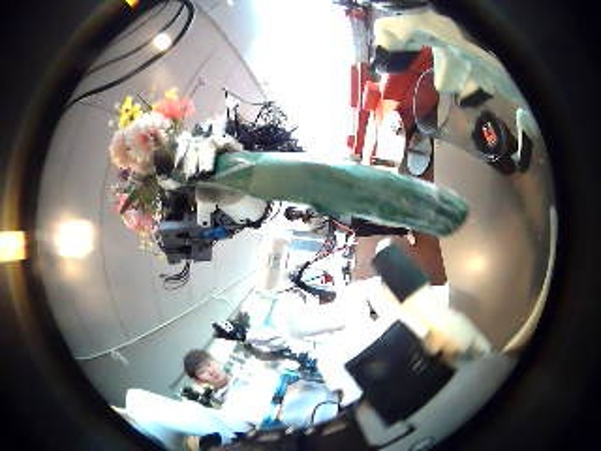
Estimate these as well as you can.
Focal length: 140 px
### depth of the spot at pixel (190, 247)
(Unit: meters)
0.151

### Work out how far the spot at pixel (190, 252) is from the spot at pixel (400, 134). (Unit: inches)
71.1

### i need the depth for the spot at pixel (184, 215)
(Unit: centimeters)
13.4

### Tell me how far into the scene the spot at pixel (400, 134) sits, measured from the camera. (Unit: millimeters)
1097

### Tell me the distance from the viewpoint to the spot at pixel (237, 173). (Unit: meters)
0.100

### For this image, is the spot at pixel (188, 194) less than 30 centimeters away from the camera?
yes

